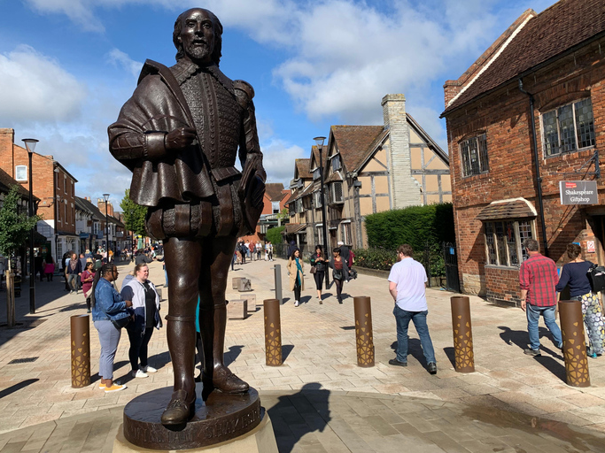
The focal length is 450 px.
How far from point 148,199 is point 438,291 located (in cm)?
1513

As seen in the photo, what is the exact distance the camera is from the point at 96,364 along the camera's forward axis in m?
7.75

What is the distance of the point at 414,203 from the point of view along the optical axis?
28.3 meters

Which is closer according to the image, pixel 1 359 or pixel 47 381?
pixel 47 381

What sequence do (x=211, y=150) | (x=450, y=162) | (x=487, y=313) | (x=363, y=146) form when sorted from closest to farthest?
(x=211, y=150), (x=487, y=313), (x=450, y=162), (x=363, y=146)

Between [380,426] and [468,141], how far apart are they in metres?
12.1

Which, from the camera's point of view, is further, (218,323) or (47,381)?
(47,381)

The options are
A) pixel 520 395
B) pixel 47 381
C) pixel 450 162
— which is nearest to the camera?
pixel 520 395

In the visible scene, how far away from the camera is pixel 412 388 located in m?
5.81

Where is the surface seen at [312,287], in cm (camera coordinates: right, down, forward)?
(43, 266, 1985)

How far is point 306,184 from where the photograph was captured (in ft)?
142

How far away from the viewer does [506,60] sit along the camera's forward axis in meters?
14.3

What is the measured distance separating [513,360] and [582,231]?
16.7 feet

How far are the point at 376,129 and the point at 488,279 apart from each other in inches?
803

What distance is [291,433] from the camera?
4.25 metres

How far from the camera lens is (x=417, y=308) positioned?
21.8ft

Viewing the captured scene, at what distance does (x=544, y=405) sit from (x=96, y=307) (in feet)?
19.3

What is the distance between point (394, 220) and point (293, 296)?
829cm

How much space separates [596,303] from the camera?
712 cm

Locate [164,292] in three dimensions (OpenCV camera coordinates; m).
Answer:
(-5.87, 2.80, 19.12)

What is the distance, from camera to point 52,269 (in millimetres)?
27365

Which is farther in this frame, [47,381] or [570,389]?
[47,381]

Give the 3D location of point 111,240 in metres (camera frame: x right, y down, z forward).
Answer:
(-30.36, 2.18, 71.42)
